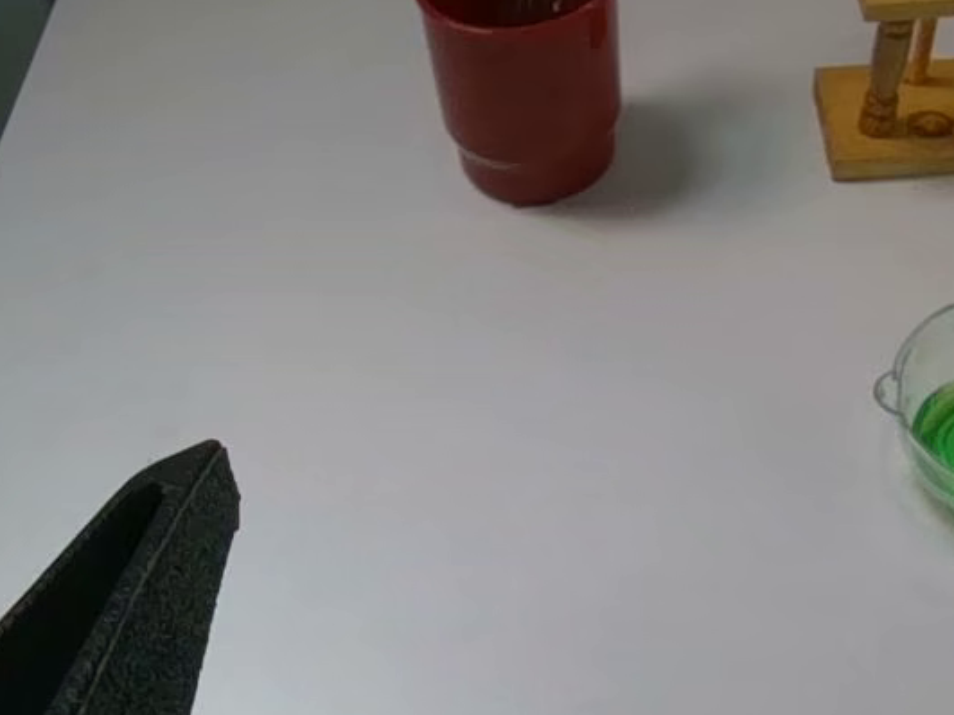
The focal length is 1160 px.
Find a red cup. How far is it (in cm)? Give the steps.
Location: (523, 61)
Edge pixels: (432, 61), (617, 61)
Span in pixels = 617 − 432 = 185 px
Real span ≈ 7.3 cm
Distance from the camera = focal length × real span / span in pixels = 1160 × 7.3 / 185 = 45.8 cm
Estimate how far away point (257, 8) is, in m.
0.60
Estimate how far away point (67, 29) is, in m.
0.60
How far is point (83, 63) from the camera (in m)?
0.58
